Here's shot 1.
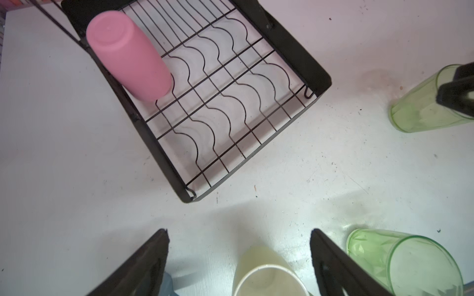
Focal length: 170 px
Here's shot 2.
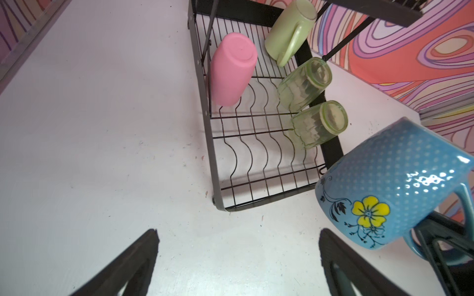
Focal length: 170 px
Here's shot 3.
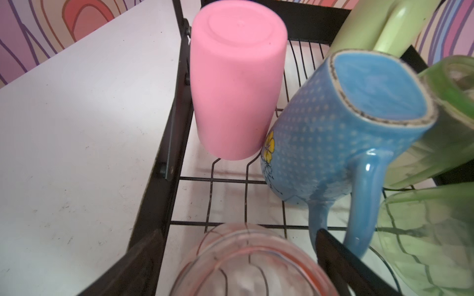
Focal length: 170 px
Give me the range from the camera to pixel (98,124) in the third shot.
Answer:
209 mm
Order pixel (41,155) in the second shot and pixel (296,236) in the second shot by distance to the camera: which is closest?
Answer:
pixel (41,155) in the second shot
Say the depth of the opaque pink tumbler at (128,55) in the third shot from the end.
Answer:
212 mm
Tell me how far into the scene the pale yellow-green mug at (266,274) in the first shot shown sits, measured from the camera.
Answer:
260 mm
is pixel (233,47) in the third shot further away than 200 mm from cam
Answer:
no
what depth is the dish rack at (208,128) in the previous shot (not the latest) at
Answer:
276 mm
